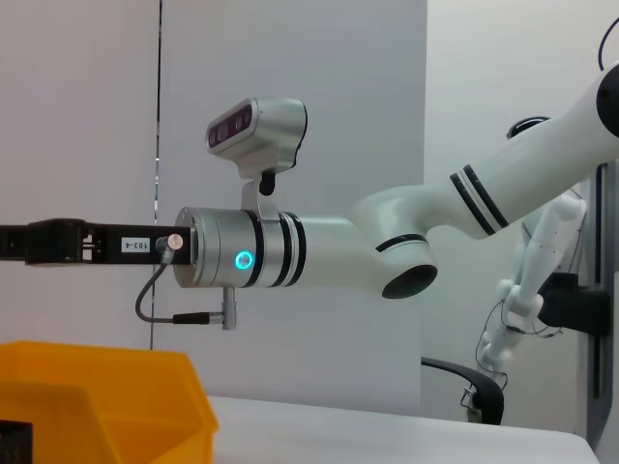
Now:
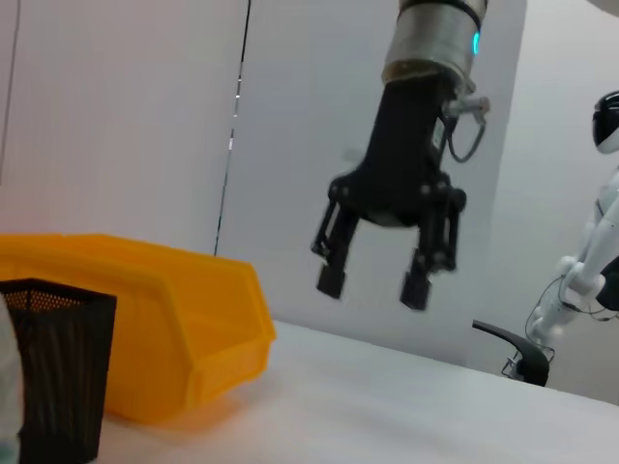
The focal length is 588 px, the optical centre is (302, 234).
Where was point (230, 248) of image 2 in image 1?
[167, 327]
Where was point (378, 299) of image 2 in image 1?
[325, 358]
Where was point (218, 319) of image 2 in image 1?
[154, 416]
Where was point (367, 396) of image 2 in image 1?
out of view
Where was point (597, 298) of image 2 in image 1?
[538, 317]
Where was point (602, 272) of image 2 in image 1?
[538, 291]
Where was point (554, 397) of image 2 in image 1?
[510, 436]
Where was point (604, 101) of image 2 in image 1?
[514, 129]
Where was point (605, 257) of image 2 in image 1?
[539, 277]
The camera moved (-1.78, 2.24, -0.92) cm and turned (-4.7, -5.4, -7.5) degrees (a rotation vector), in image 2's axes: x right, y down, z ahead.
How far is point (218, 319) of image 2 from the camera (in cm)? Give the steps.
Same point in image 1: (154, 416)
Lens distortion: small
With the camera's turn undone = (154, 416) rotated by (4.7, 5.4, 7.5) degrees = (196, 345)
Shift in y = 345 - 319 = 26 px
Pixels from centre = 345 - 234 = 111 px
Depth = (focal length · move down - pixels from centre · move ahead) / shift = (588 · 2.24 - 111 · (-0.92)) / 26 = (1317.12 - (-102.12)) / 26 = 1419.24 / 26 = 54.6 cm
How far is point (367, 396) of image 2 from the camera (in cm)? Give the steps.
Same point in image 1: out of view, so can't triangulate
Depth ≈ 60.0 cm
